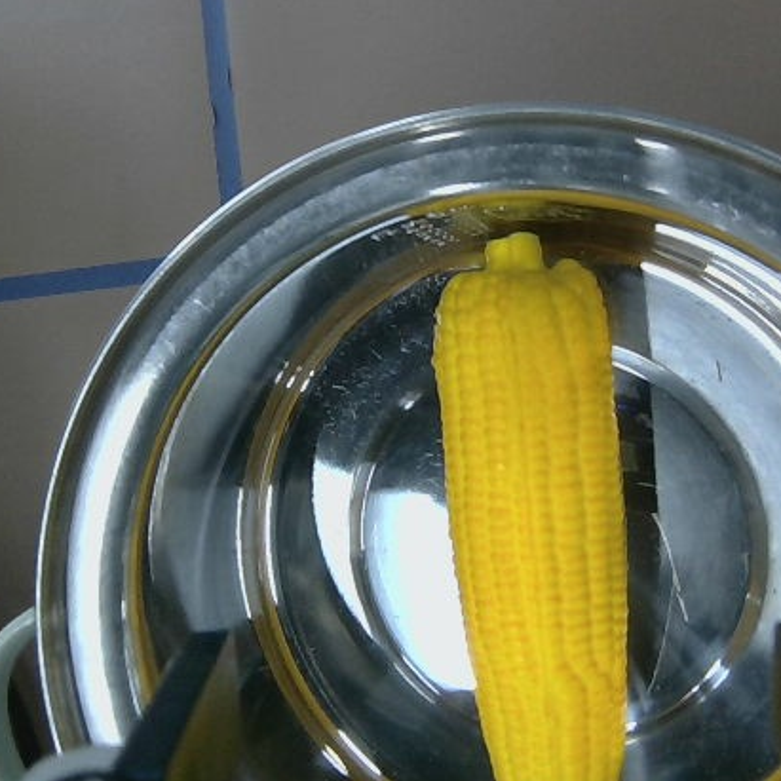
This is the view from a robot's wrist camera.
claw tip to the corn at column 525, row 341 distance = 87 mm
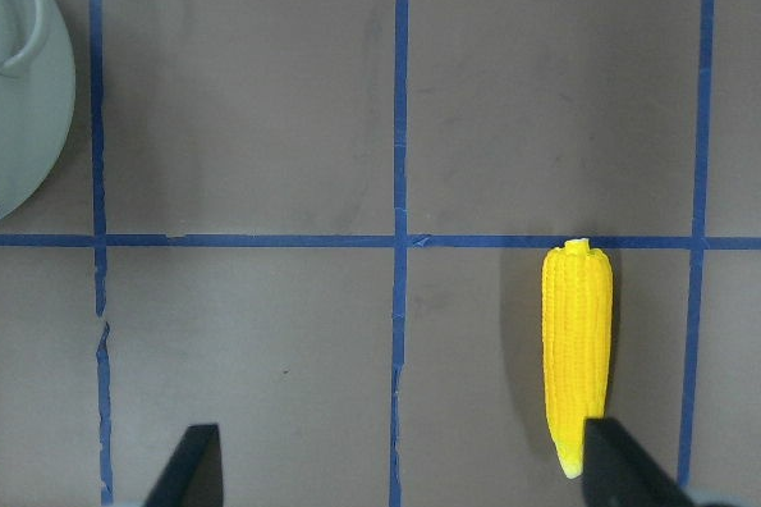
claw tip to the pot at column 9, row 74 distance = 330 mm
